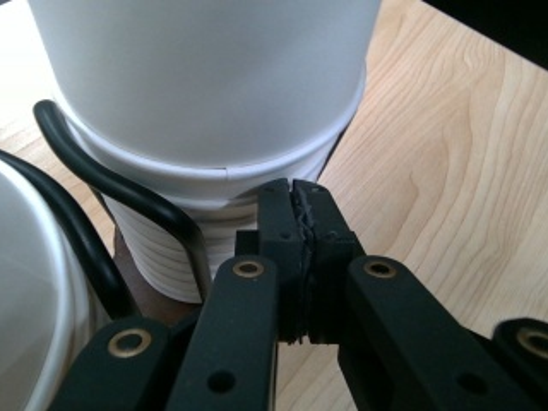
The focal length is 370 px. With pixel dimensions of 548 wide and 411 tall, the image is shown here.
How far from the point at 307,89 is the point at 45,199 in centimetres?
6.7

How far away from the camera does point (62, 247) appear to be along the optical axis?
7.8cm

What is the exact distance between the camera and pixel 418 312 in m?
0.063

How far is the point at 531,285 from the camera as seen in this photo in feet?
0.809

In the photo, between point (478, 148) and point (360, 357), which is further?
point (478, 148)

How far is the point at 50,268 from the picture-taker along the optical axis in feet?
0.235

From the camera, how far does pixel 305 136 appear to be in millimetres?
103

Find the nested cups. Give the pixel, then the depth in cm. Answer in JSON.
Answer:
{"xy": [166, 257], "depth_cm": 13.2}

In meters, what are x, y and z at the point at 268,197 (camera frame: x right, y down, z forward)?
(-0.002, -0.002, 0.090)

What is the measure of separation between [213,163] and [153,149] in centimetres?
1.5

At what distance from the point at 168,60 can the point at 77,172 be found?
0.143 feet

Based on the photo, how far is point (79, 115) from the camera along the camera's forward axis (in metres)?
0.093

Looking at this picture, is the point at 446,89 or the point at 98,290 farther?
the point at 446,89

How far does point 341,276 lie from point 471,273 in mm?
196

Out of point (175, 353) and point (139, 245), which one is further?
point (139, 245)

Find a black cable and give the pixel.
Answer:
(122, 190)

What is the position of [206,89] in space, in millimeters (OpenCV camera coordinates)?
(-14, -24, 78)

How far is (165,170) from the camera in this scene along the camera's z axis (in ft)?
0.305

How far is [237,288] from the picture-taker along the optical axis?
0.068m
